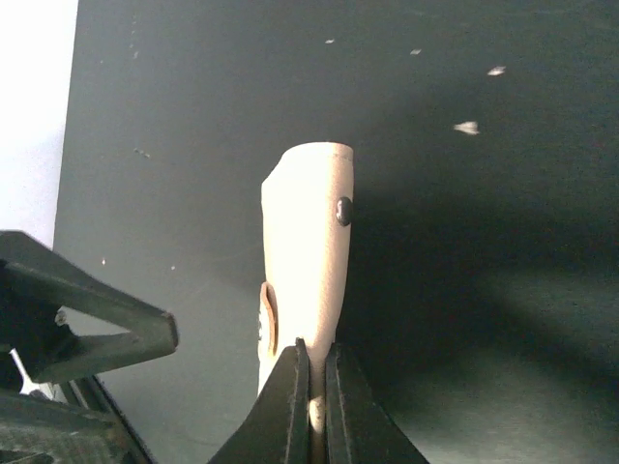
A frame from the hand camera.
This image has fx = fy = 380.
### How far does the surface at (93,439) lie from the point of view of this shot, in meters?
Around 0.099 m.

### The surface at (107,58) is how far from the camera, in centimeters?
Looks like 41.4 cm.

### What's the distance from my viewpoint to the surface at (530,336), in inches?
Approximately 4.1 in.

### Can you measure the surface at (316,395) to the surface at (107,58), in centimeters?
46.1 cm

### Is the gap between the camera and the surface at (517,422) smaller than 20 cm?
Yes.

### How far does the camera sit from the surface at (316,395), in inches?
Looks like 3.2 in.

